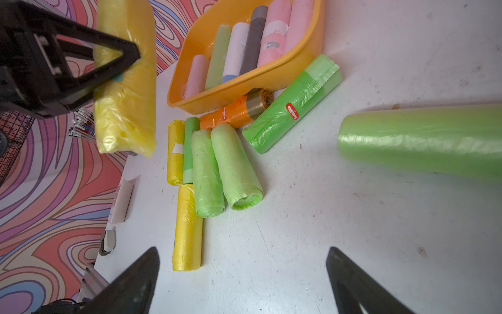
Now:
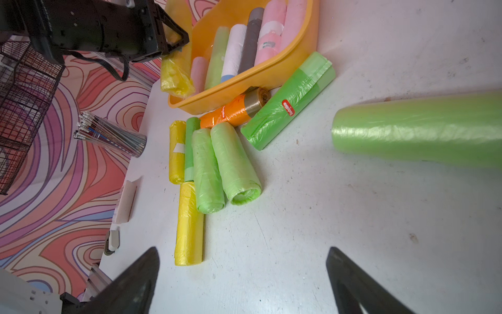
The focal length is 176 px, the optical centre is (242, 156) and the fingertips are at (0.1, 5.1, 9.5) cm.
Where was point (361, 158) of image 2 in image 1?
[367, 166]
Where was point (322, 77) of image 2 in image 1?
[328, 81]
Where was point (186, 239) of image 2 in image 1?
[184, 243]
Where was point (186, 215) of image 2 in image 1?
[184, 218]
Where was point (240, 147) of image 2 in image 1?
[241, 150]
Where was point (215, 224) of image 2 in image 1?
[214, 228]
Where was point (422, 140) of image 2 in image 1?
[435, 152]
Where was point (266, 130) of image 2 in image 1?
[269, 134]
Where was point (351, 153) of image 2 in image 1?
[358, 160]
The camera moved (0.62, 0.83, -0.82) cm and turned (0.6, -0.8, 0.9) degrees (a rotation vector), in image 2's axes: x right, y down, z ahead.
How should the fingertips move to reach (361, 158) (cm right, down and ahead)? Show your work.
Same point in image 1: (367, 166)
Lens distortion: small
Without the rotation = (367, 166) rotated by (-0.6, 0.8, -0.9) degrees = (371, 166)
Disparity in x = 371 - 361 = 10 px
Pixels from centre = 371 - 242 = 129 px
Depth = (focal length * move right - pixels from centre * move ahead) / disparity = (176 * 0.62 - 129 * (-0.82)) / 10 = (109.12 - (-105.78)) / 10 = 214.9 / 10 = 21.5 cm
Right of the camera = (x - centre x) * depth / focal length = (361 - 242) * 21.5 / 176 = 14.5 cm
Down from the camera = (y - centre y) * depth / focal length = (158 - 156) * 21.5 / 176 = 0.2 cm
From the fingertips = (right, down, depth) - fingertips = (14.5, 0.2, 21.5) - (0.1, 5.1, 9.5) = (14.4, -4.9, 12.0) cm
Is that point where the fingertips would close? no
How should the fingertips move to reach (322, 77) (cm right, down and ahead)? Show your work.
Same point in image 1: (328, 81)
Lens distortion: small
Without the rotation = (328, 81) rotated by (-0.6, 0.8, -0.9) degrees = (329, 81)
Disparity in x = 329 - 322 = 7 px, too small to triangulate
Depth ≈ 23.0 cm
Right of the camera ≈ 10.4 cm
Down from the camera ≈ -9.7 cm
From the fingertips = (right, down, depth) - fingertips = (10.4, -9.7, 23.0) - (0.1, 5.1, 9.5) = (10.3, -14.8, 13.5) cm
Is that point where the fingertips would close? no
